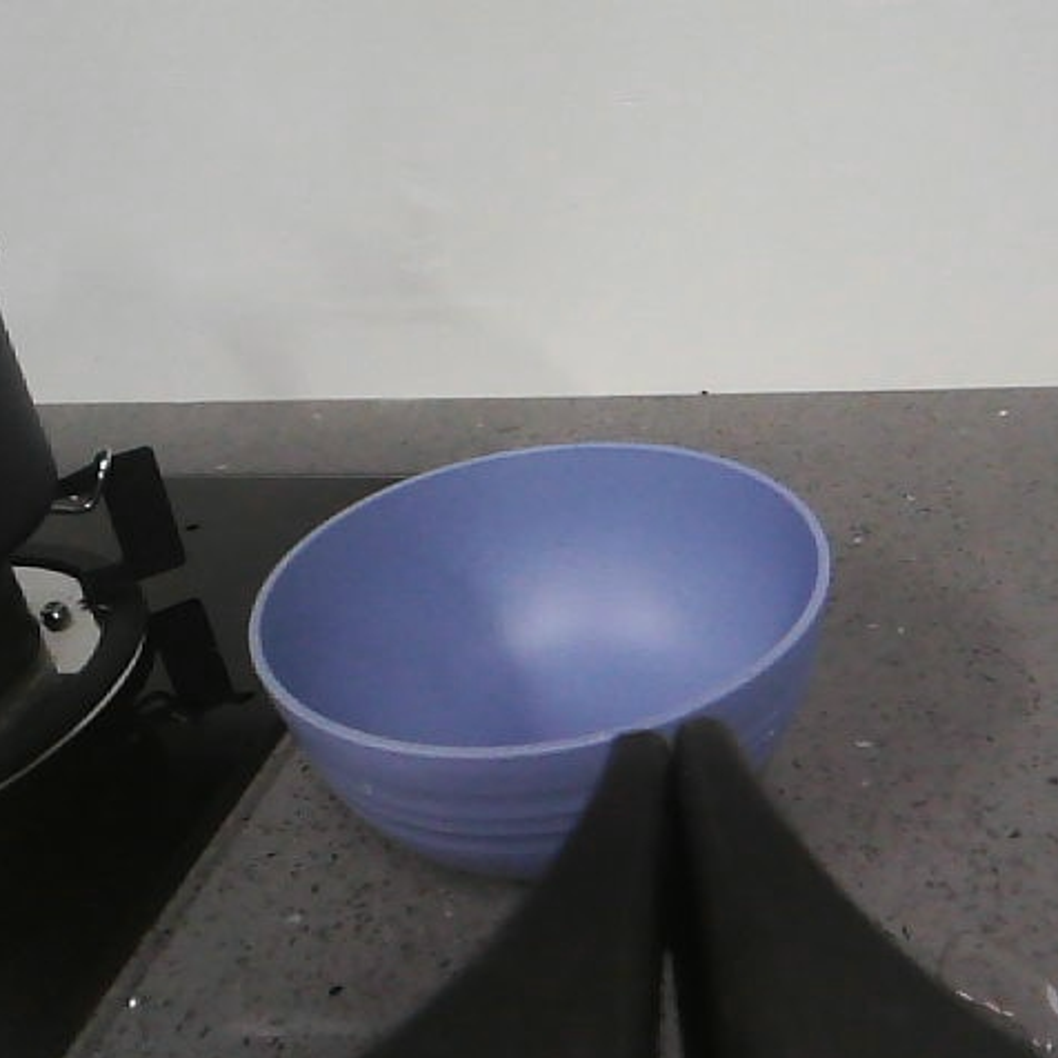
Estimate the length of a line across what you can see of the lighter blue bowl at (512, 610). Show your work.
Physical size ≈ 14.4 cm
Edge pixels: (307, 757), (807, 509)
Apparent size = sqrt((807 - 307)^2 + (757 - 509)^2) = 558 px
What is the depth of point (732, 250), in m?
0.54
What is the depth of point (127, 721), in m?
0.36
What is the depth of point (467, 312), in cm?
57.5
